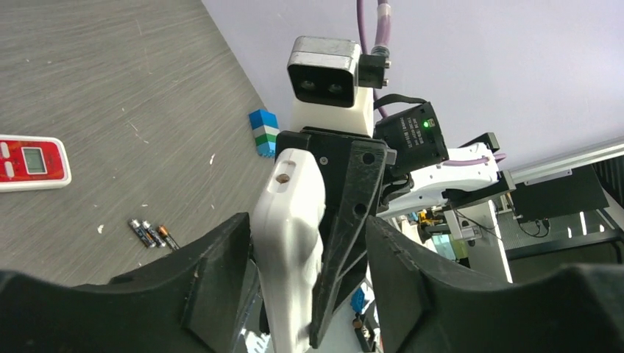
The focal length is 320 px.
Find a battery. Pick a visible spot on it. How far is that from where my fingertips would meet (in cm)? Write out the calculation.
Where the fingertips would meet: at (305, 216), depth ≈ 14.9 cm
Battery: at (135, 224), depth ≈ 39.4 cm
Ahead = object depth − fingertip depth = 39.4 − 14.9 = 24.5 cm
Right of the fingertips ≈ -21.7 cm
Down from the fingertips ≈ 4.1 cm
Total distance = √(ahead² + right² + down²) = √(24.5² + (-21.7)² + 4.1²) = 33.0 cm
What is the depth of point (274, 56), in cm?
75.5
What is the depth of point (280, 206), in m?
0.119
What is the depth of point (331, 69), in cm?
18.4
